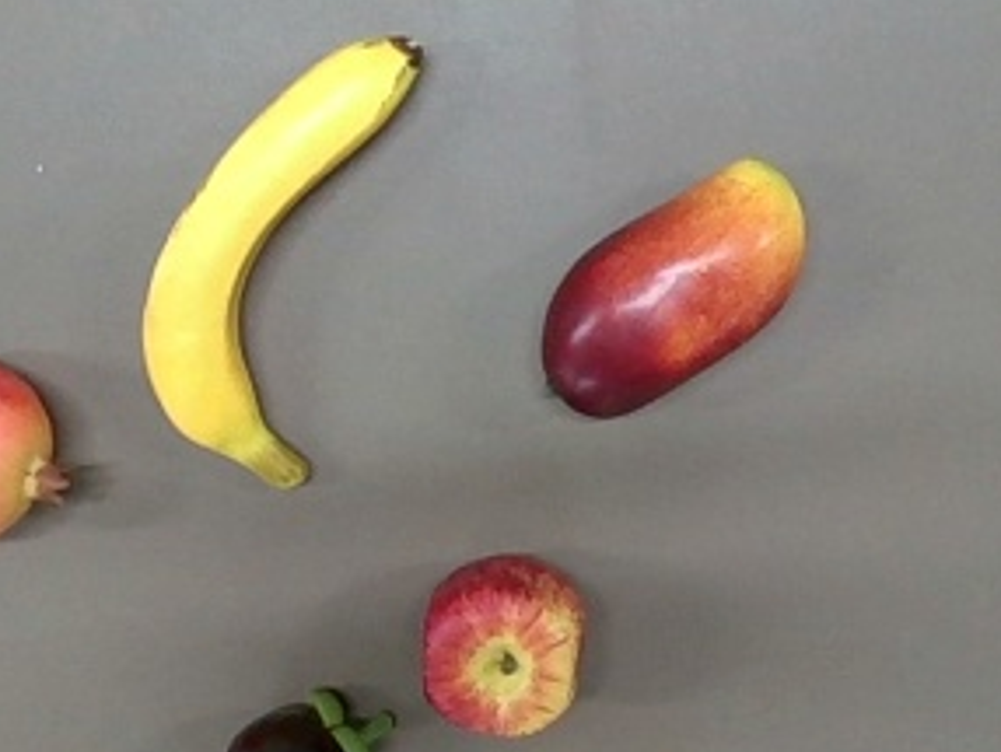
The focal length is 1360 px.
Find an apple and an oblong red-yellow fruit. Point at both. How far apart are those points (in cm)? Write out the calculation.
Apple: at (502, 634), depth ~ 52.7 cm
Oblong red-yellow fruit: at (680, 285), depth ~ 50.9 cm
Offset in the image plane ~ 15.0 cm
Depth offset = 52.7 - 50.9 = 1.8 cm
Straight-line distance = sqrt(offset in the image plane**2 + depth offset**2) = sqrt(15.0**2 + 1.8**2) = 15.1 cm
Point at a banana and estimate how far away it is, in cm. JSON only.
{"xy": [355, 89], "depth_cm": 52.0}
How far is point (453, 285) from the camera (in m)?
0.567
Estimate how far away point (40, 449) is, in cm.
54.5
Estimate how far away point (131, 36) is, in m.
0.550
